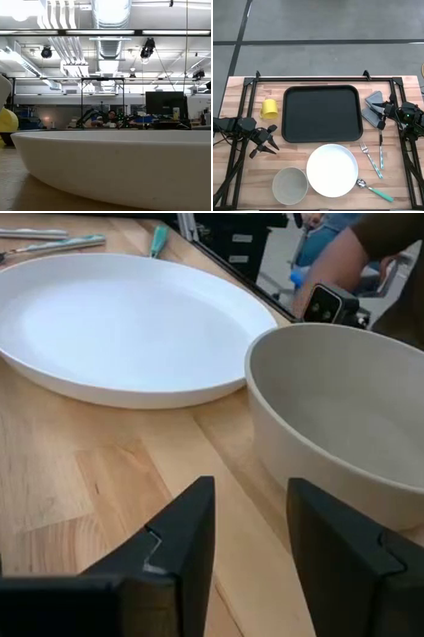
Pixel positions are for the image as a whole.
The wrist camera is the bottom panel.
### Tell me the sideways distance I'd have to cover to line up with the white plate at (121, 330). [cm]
10.1 cm left

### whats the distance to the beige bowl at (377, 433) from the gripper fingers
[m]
0.233 m

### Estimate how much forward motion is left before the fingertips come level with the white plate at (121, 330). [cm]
28.6 cm

